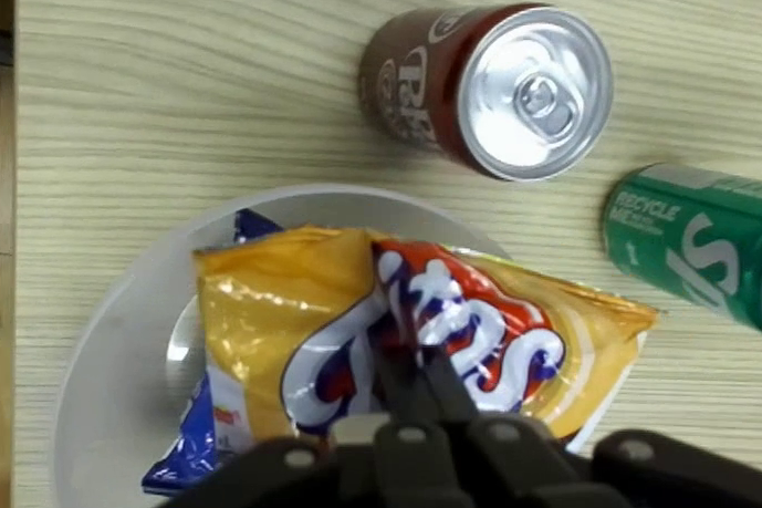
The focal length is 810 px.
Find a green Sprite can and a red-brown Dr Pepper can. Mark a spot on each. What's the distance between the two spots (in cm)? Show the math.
Green Sprite can: pixel (757, 247), depth ≈ 30.1 cm
Red-brown Dr Pepper can: pixel (486, 79), depth ≈ 25.2 cm
Gap across the image ≈ 12.4 cm
Depth gap = 30.1 - 25.2 = 4.9 cm
Straight-line distance = sqrt(gap across the image^2 + depth gap^2) = sqrt(12.4^2 + 4.9^2) = 13.3 cm
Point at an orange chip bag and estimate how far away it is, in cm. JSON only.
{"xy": [314, 294], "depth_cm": 17.4}
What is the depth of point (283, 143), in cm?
35.2
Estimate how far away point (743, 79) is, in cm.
38.0
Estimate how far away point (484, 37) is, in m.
0.25
